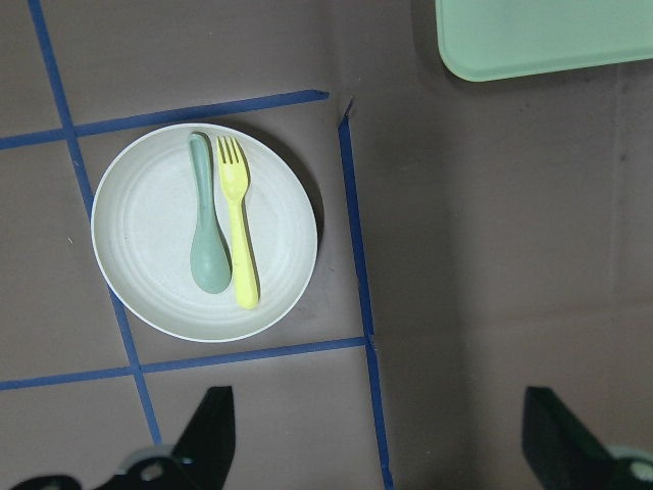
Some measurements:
For the plate seen at (144, 214) to be deleted by the crop, which half of the frame should be trimmed off, right or left? left
After exchanging the two side halves of this picture, would the left half contain the plate seen at (144, 214)? no
